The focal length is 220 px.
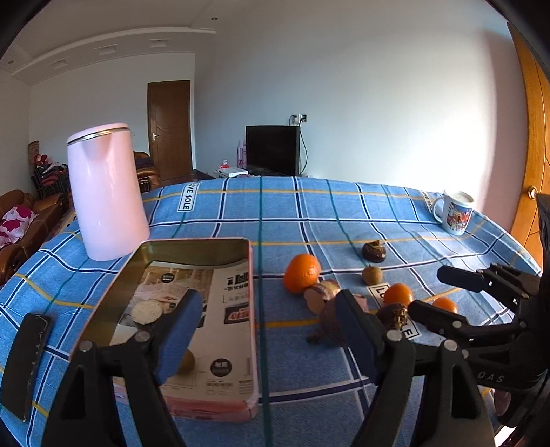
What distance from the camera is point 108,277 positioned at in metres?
0.23

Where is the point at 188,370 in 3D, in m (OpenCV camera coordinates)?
(-0.072, 0.122, 0.137)

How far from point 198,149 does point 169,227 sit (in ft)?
13.32

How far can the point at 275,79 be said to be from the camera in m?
1.81

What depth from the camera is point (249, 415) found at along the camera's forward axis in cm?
10.0

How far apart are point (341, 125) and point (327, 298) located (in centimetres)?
153.5

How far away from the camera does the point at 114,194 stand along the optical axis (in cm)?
26.2

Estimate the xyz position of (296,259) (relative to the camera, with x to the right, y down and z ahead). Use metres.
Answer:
(0.024, 0.040, 0.235)

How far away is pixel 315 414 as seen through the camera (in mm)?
111

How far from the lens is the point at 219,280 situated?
0.25m

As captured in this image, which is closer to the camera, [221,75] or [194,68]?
[221,75]

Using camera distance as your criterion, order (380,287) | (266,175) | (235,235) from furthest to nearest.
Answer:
(266,175) → (235,235) → (380,287)

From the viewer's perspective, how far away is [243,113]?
2.38m

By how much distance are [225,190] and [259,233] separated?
0.14 metres

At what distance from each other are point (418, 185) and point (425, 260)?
106.0 cm

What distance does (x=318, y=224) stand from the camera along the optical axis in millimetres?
409

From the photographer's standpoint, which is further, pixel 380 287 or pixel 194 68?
pixel 194 68
